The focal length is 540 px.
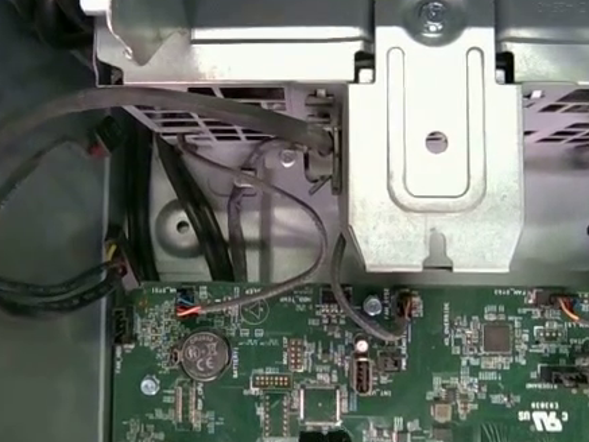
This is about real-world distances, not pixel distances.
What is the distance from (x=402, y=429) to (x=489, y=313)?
6.1 centimetres

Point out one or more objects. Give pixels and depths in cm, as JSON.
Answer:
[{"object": "metal bracket", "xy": [433, 136], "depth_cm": 14.9}]

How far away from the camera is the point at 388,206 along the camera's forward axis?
0.481 feet

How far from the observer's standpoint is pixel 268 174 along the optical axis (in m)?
0.244

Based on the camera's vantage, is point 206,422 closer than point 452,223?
No

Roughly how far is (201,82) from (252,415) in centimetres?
14.2

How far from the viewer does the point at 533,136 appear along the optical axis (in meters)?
0.221

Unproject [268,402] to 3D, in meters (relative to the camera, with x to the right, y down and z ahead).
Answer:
(-0.011, 0.077, 0.225)

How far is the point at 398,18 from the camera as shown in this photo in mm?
150

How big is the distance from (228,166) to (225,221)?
1.00 inches

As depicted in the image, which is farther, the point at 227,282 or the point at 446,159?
the point at 227,282

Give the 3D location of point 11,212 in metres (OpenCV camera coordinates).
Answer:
(-0.081, -0.002, 0.150)

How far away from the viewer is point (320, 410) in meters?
0.224

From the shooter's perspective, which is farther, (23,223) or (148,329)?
(148,329)

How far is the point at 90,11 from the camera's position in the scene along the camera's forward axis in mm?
94

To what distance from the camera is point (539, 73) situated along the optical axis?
5.93 inches

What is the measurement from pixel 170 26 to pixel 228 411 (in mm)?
160

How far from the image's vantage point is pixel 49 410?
0.175 meters
